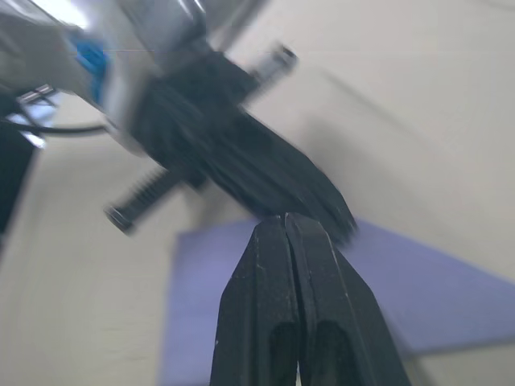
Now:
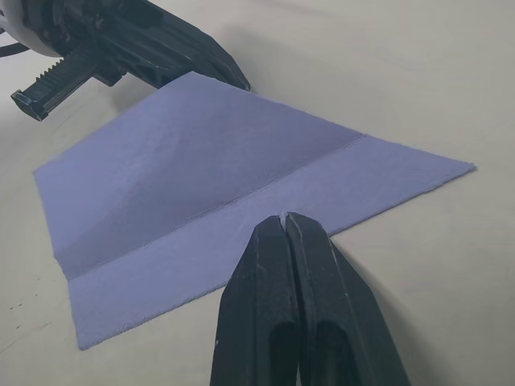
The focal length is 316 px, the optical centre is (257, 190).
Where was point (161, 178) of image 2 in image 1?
hidden
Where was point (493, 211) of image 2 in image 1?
out of view
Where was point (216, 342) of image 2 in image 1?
on the gripper
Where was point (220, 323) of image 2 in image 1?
on the gripper
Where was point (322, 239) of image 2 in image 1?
on the gripper
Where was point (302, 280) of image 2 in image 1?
on the gripper
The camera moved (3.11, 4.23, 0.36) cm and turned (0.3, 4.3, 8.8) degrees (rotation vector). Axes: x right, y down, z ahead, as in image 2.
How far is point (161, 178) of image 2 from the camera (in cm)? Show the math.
Same point in image 1: hidden, so can't triangulate
Depth by eye ≈ 12.0 cm
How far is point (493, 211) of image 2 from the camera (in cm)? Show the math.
Same point in image 1: out of view, so can't triangulate
Depth by eye ≈ 8.7 cm
